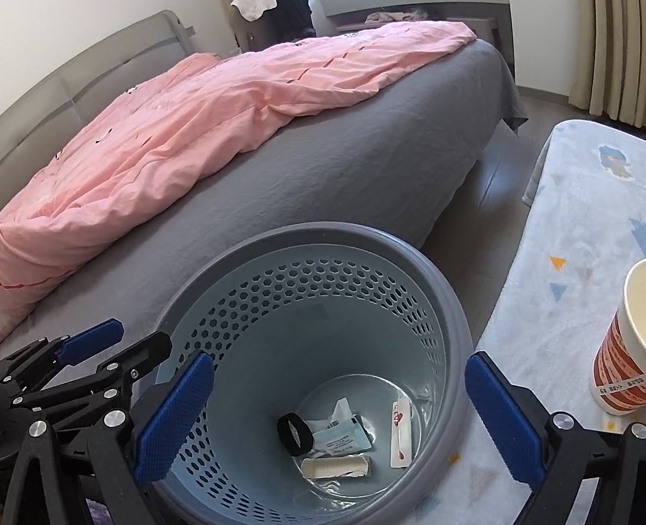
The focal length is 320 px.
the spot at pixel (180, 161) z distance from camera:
361 millimeters
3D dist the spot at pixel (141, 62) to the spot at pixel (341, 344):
2246 millimeters
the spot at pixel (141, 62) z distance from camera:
1550 millimeters
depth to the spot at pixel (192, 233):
330 millimeters
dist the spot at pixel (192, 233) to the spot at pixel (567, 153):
463 millimeters
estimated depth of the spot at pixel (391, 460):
337 millimeters
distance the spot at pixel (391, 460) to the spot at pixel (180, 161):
466 millimeters
